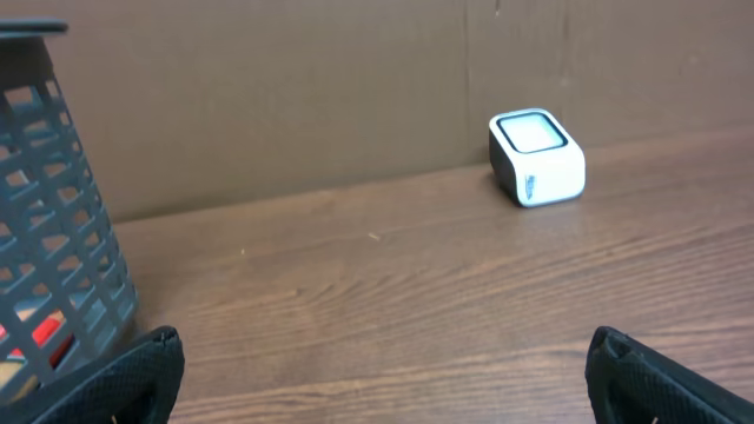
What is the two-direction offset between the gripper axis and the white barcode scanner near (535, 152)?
The gripper should go 19.4 cm right and 6.8 cm down.

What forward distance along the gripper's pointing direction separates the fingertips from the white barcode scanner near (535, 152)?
Close to 38.6 cm.

